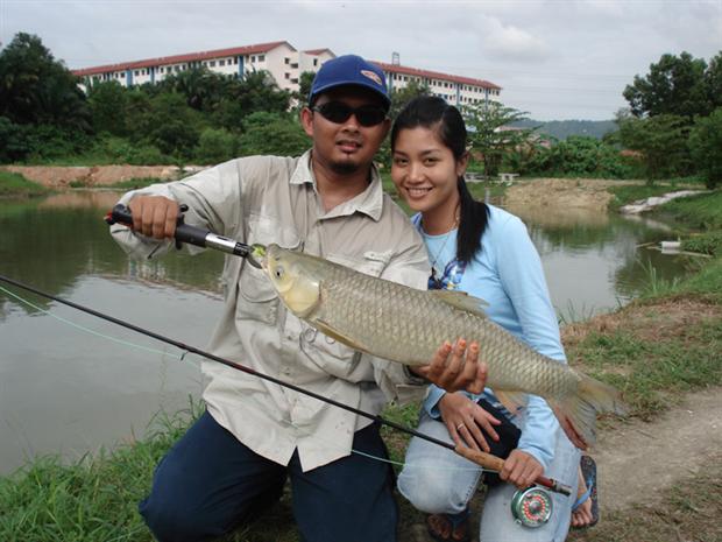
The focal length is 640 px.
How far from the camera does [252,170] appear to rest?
2.92 metres

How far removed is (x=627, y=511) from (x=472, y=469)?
89cm

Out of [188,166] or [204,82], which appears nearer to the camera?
[188,166]

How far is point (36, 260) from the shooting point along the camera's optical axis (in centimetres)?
1291

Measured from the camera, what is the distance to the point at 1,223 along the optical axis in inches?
771

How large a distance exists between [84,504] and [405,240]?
1.90m

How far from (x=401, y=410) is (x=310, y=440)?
4.86 ft

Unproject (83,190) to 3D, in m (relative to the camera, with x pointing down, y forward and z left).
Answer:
(-4.97, 39.72, 17.16)

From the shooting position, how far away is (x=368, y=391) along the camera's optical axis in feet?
9.20

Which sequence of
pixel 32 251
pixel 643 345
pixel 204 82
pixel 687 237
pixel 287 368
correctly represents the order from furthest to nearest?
pixel 204 82 → pixel 687 237 → pixel 32 251 → pixel 643 345 → pixel 287 368

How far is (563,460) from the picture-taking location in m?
2.70

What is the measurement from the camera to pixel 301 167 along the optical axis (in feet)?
9.66

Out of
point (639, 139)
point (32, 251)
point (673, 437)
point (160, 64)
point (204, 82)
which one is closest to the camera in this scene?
point (673, 437)

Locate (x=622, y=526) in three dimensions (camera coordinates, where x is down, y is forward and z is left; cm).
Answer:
(115, 289, -118)

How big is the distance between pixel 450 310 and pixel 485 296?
58 cm

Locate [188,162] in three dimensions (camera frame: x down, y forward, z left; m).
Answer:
(-7.82, 46.44, 12.49)

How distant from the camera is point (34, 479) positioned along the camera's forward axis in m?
3.39

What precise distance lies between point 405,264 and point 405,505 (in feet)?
3.89

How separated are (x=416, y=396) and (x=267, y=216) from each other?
1.04 m

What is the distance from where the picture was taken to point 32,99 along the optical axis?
47031 mm

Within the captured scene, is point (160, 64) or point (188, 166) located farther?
point (160, 64)

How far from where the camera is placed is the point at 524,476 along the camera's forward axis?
96.6 inches

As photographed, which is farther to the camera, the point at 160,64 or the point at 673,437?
the point at 160,64
